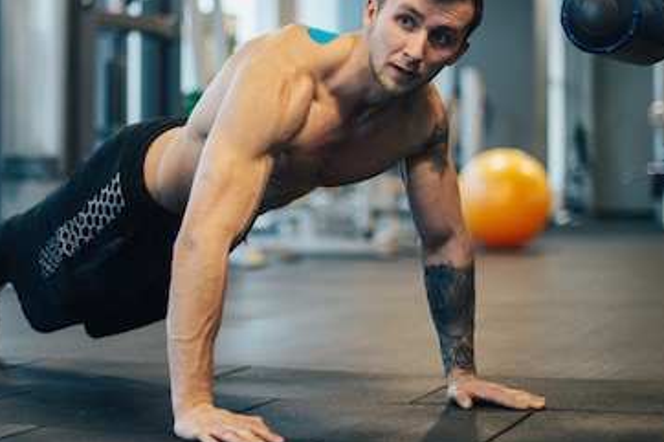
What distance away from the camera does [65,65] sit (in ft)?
18.0

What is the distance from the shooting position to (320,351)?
3.49 m

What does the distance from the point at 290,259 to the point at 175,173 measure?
4865 mm

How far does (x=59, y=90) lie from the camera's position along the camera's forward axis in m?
5.48

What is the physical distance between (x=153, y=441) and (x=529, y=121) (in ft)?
33.8

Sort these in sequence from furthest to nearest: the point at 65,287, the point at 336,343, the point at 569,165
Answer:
1. the point at 569,165
2. the point at 336,343
3. the point at 65,287

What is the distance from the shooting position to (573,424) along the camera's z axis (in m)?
2.38

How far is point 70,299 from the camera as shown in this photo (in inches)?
105

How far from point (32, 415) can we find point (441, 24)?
3.47ft

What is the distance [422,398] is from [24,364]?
1062 millimetres

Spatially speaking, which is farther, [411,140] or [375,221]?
[375,221]

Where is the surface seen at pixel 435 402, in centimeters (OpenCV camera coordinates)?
(20, 36, 261)

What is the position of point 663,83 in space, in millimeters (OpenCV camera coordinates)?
(3070, -1282, 12338)

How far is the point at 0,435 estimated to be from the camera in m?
2.23

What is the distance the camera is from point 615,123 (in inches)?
571

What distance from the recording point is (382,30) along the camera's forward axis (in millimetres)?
2191

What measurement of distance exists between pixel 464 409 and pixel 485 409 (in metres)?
0.04

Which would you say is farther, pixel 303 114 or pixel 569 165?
pixel 569 165

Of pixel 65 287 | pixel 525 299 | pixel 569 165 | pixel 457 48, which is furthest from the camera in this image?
pixel 569 165

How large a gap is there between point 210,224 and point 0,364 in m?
1.25

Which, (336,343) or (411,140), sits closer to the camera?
(411,140)

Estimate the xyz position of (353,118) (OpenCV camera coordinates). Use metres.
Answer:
(0.04, -0.19, 2.36)

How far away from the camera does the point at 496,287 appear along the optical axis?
5.66m
